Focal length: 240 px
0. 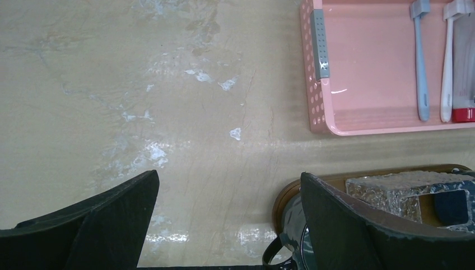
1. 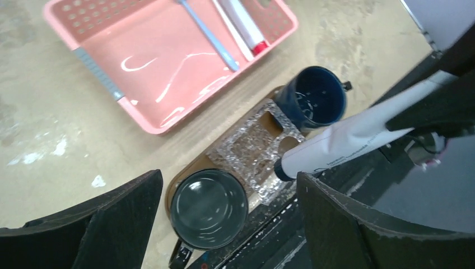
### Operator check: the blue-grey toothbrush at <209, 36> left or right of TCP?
left

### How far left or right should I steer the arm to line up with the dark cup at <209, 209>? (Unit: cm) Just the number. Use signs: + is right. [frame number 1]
-3.8

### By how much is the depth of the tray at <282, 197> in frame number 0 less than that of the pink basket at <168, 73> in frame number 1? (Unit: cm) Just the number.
8.5

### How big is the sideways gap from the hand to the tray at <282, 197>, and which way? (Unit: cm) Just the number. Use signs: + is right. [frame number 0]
6.2

